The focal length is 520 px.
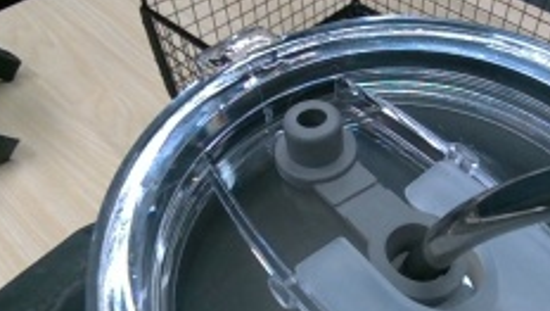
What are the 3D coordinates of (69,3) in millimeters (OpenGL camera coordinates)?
(-194, 145, -543)

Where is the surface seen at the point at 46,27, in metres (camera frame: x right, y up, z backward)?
(-0.207, 0.117, -0.521)

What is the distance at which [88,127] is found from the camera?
0.424 meters

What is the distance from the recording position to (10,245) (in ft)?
1.170

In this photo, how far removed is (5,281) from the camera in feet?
1.110

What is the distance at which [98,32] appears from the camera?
0.507 m

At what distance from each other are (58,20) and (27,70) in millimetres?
72

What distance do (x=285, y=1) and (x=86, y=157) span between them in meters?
0.237

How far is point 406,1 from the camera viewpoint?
49.3 cm

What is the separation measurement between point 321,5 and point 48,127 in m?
0.258

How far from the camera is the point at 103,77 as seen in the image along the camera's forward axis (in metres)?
0.463

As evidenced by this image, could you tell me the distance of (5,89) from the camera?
0.465 metres

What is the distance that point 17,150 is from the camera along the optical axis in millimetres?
416

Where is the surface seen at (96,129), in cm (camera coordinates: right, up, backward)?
(-13.5, 1.9, -42.2)

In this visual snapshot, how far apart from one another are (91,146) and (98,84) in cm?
7.0

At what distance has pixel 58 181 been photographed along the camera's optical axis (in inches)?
15.37
